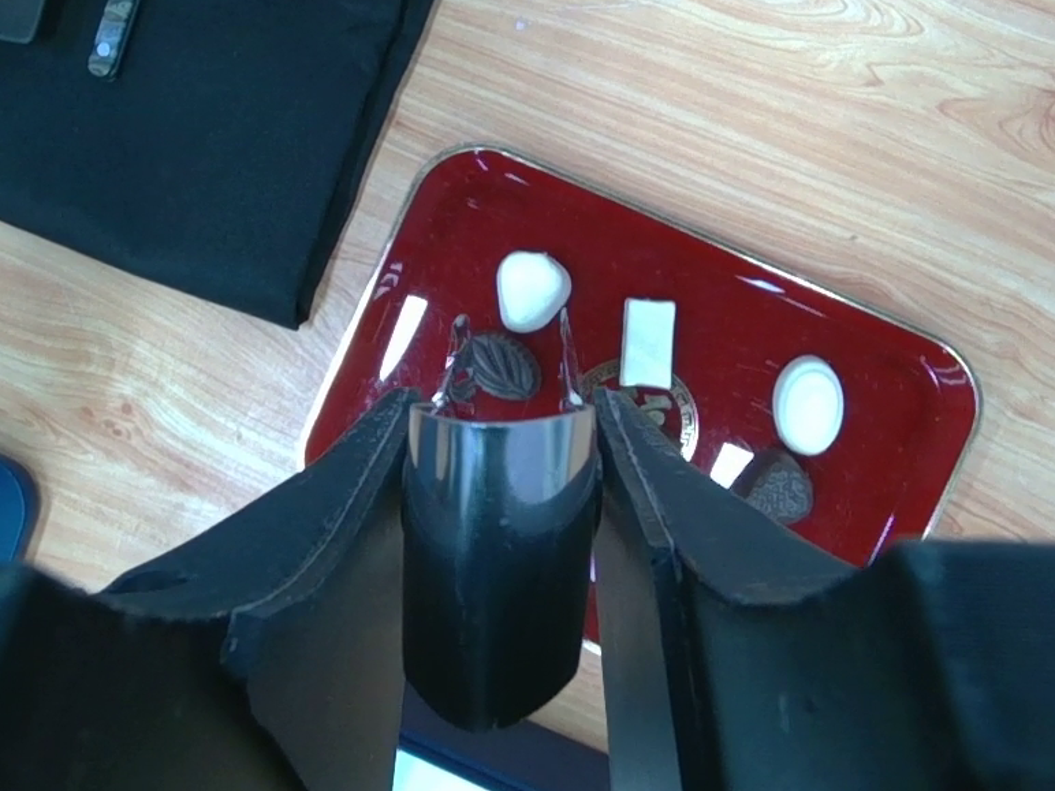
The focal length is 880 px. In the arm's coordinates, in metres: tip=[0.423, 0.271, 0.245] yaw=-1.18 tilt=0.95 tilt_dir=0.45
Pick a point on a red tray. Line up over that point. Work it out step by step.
Red tray: at (727, 310)
Going straight down, the gripper lands at: (498, 408)
Gap right in the image ~ 0.073 m
Gap up in the image ~ 0.030 m
Image right, in the arm's axes = (cos(yaw), sin(yaw)) = (cos(-1.18), sin(-1.18)) = (0.381, -0.925)
Image up, in the arm's axes = (-sin(yaw), cos(yaw)) = (0.925, 0.381)
Move = gap right * image right + gap up * image up = 0.073 * (0.381, -0.925) + 0.030 * (0.925, 0.381) = (0.056, -0.056) m
New position = tip + move = (0.423, 0.271) + (0.056, -0.056) = (0.479, 0.215) m
Length of the move = sqrt(0.056**2 + (-0.056)**2) = 0.079 m
Lined up already (within 0.02 m)? 0.079 >= 0.02, so no
